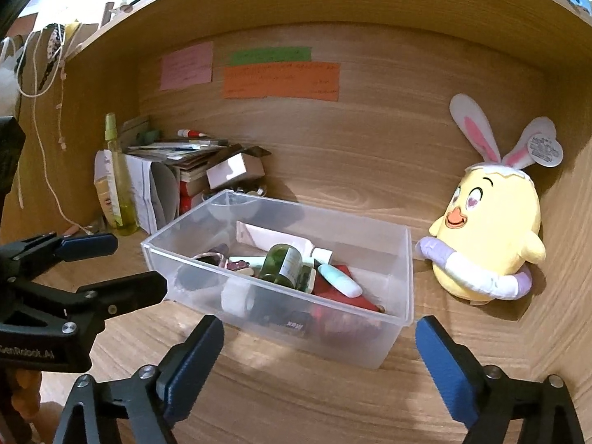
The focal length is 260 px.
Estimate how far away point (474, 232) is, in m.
0.238
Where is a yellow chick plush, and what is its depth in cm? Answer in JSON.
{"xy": [479, 249], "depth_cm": 23.2}
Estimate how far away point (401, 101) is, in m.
0.311
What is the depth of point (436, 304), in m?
0.289
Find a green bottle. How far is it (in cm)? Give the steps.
Pixel: (282, 266)
Endpoints: (266, 258), (300, 271)
Apparent span = sqrt((300 - 266)**2 + (271 - 258)**2) = 36 px
True span ~ 3.9 cm
Distance from the camera = focal length * true span / apparent span = 260 * 3.9 / 36 = 28.2 cm
